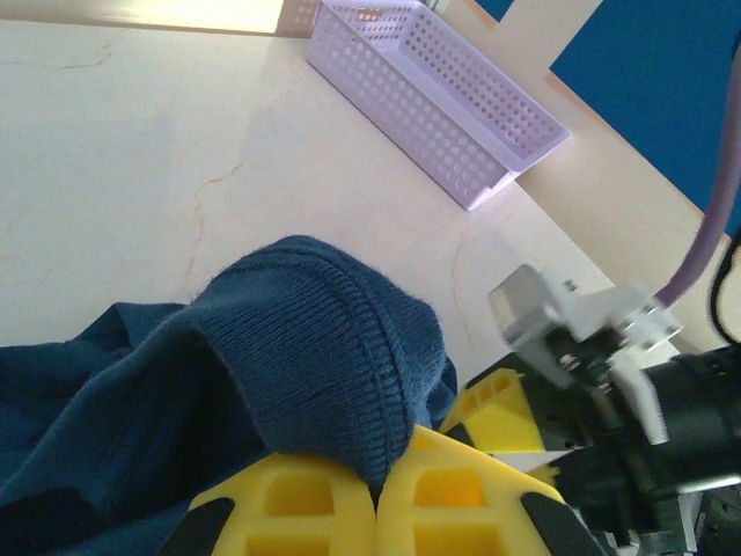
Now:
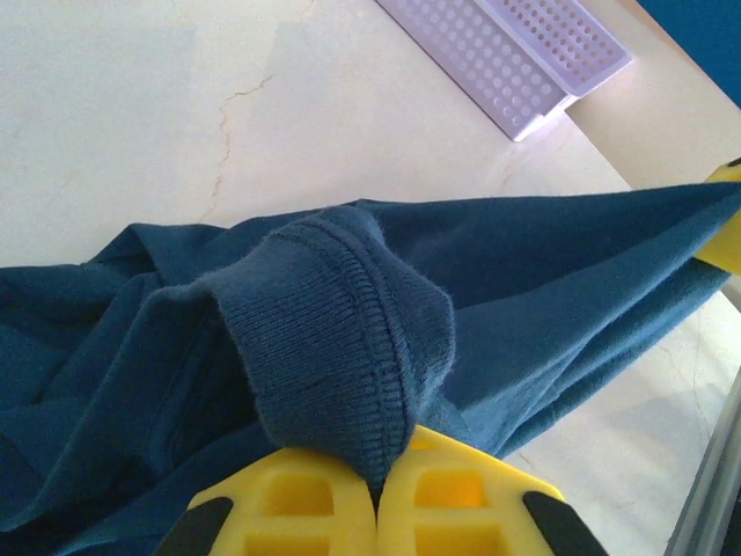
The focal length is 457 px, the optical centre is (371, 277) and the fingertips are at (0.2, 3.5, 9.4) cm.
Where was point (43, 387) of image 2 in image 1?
[23, 455]
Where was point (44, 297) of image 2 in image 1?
[31, 372]
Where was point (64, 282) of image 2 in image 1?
[49, 357]
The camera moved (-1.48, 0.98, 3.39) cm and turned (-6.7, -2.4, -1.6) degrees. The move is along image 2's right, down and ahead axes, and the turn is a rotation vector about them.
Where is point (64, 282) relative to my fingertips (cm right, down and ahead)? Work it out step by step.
Same point in image 1: (49, 357)
Lens distortion: small, but the point shifts too little to triangulate reliably
Depth by eye ≈ 21.8 cm
Right of the camera ≈ -14.8 cm
Down from the camera ≈ 0.2 cm
Offset = (right, down, depth) - fingertips = (-14.8, 0.2, 21.8) - (0.2, 3.5, 9.4) = (-15.0, -3.3, 12.4) cm
If I closed now, would that point be between the fingertips? no
